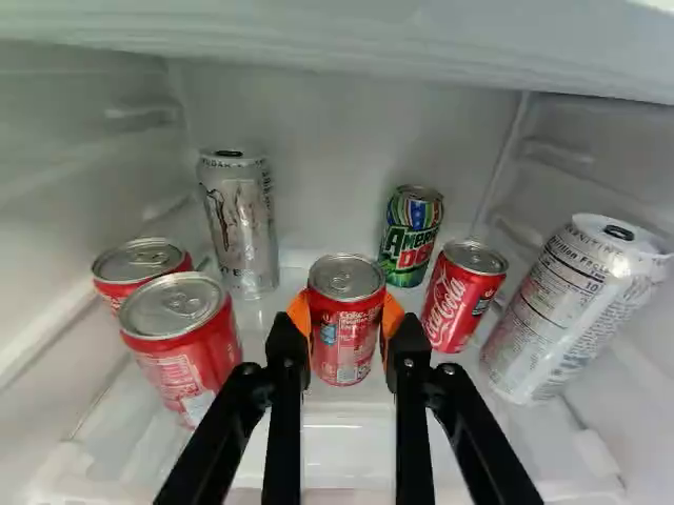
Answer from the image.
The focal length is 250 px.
how wide is the green can at pixel (409,240), more than 3 centimetres?
(a) Yes (b) No
Answer: (a)
how long is the thing, the green can at pixel (409,240)
(a) 21.0 centimetres (b) 12.2 centimetres (c) 36.1 centimetres
Answer: (b)
Judging from the image, how far is the silver can at pixel (243,225) from the big white can at pixel (565,306)?
(a) 13.3 centimetres (b) 50.1 centimetres (c) 25.8 centimetres
Answer: (c)
what is distance between the green can at pixel (409,240) and the held red can at pixel (345,331)
(a) 4.6 centimetres (b) 8.7 centimetres (c) 30.1 centimetres (d) 16.2 centimetres
Answer: (d)
How far into the scene is the held red can at pixel (345,331), counting from the camera?
(a) 8.5 centimetres (b) 15.4 centimetres (c) 2.6 centimetres (d) 4.7 centimetres
Answer: (b)
